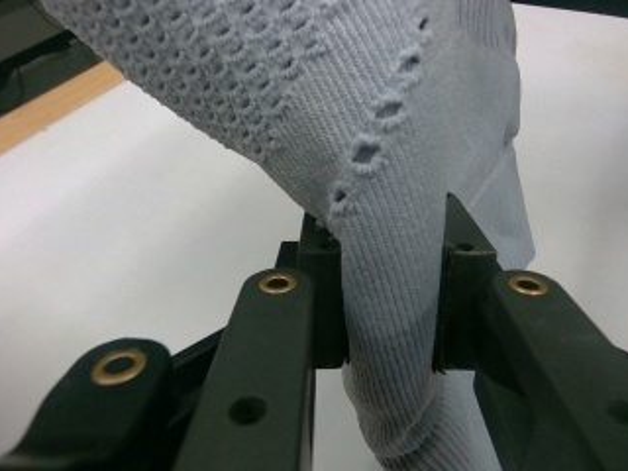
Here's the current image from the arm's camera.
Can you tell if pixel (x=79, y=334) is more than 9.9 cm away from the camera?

Yep

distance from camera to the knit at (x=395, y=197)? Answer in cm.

7.7 cm

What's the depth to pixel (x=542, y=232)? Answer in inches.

9.8 in

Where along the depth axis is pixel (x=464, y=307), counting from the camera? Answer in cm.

8.3 cm

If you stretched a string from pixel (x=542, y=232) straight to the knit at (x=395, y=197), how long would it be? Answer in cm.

21.2 cm

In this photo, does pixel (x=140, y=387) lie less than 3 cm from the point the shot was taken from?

Nope

